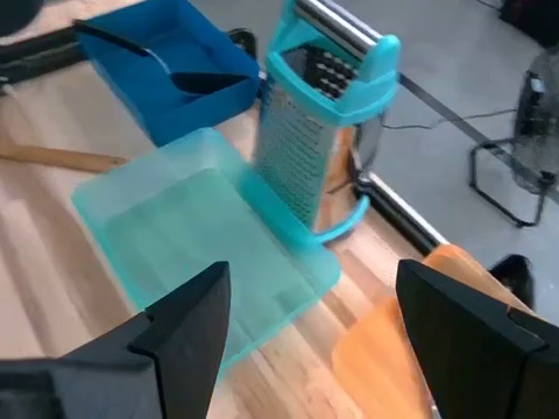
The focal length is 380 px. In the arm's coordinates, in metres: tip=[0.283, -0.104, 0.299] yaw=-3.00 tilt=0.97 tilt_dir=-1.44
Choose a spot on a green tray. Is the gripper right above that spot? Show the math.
Green tray: pixel (196, 243)
Going straight down, the gripper lands at: (289, 411)
Error right in the image ~ -0.114 m
Error up in the image ~ 0.181 m
Image right, in the arm's axes = (cos(yaw), sin(yaw)) = (cos(-3.00), sin(-3.00)) = (-0.990, -0.141)
Image up, in the arm's axes = (-sin(yaw), cos(yaw)) = (0.141, -0.990)
Move = error right * image right + error up * image up = -0.114 * (-0.990, -0.141) + 0.181 * (0.141, -0.990) = (0.138, -0.163) m
New position = tip + move = (0.283, -0.104) + (0.138, -0.163) = (0.421, -0.267) m
Distance to move = sqrt(0.138**2 + (-0.163)**2) = 0.214 m
Lined up (within 0.02 m)? 0.214 >= 0.02, so no
